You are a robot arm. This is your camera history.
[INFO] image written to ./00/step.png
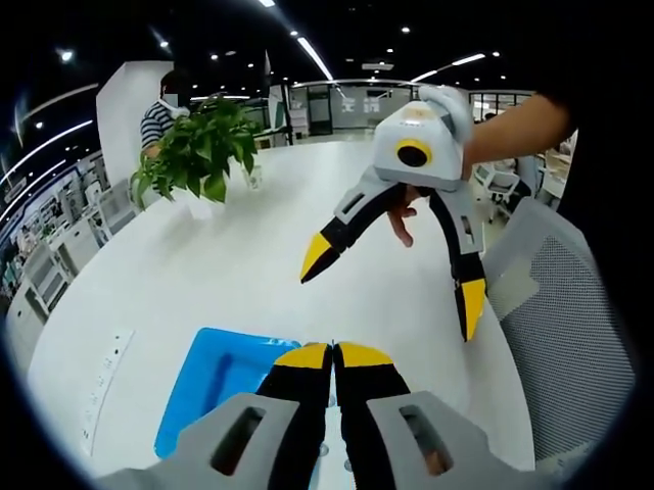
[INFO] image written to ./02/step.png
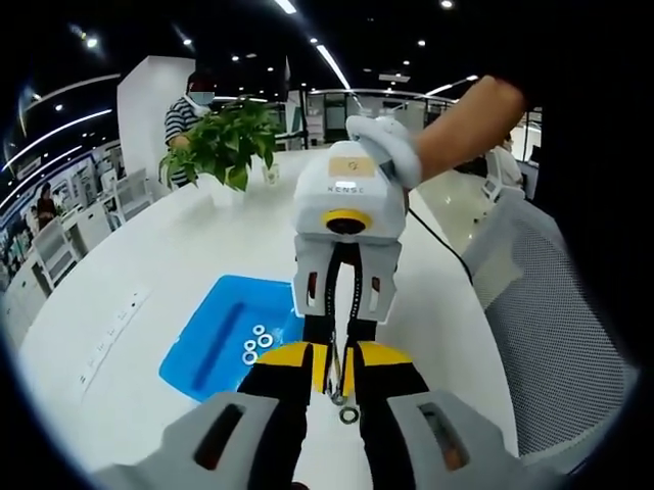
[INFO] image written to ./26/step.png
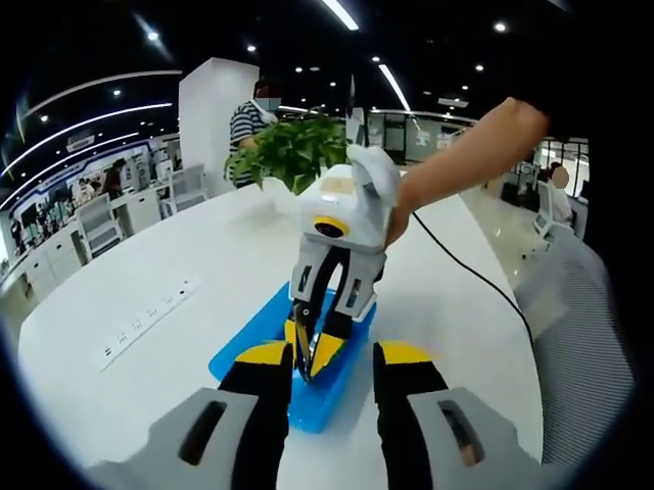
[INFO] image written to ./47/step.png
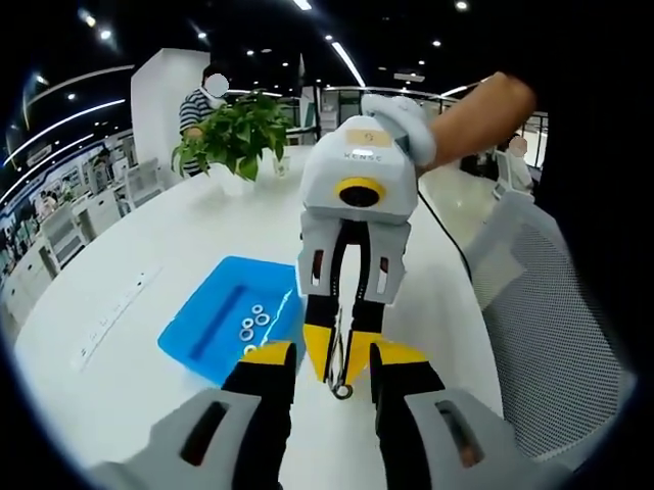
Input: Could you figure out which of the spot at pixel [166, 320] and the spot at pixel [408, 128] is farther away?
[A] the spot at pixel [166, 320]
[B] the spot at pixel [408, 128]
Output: [A] the spot at pixel [166, 320]
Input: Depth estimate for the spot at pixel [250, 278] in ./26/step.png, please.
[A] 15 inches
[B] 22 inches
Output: [A] 15 inches
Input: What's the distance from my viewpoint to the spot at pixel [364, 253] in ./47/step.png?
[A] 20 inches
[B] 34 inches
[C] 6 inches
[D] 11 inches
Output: [C] 6 inches
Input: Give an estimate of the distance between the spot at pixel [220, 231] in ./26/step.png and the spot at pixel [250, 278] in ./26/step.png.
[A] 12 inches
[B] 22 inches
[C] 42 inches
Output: [A] 12 inches
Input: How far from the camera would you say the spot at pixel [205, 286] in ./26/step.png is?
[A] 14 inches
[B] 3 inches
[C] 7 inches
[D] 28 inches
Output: [A] 14 inches
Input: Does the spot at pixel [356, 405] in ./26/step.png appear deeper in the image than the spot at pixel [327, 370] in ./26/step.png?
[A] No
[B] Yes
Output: [A] No
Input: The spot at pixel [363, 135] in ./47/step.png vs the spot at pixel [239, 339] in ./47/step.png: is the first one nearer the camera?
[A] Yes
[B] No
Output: [A] Yes
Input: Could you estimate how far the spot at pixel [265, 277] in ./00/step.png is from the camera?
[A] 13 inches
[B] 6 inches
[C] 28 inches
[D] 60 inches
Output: [A] 13 inches
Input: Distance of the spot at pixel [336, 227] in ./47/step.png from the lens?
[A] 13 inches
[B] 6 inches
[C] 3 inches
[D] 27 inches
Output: [B] 6 inches
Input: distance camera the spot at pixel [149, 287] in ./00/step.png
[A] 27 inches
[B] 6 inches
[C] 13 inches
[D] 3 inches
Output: [C] 13 inches
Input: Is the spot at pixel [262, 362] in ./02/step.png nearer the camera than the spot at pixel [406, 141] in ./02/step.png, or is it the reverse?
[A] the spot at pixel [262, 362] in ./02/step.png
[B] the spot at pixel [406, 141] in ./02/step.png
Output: [A] the spot at pixel [262, 362] in ./02/step.png
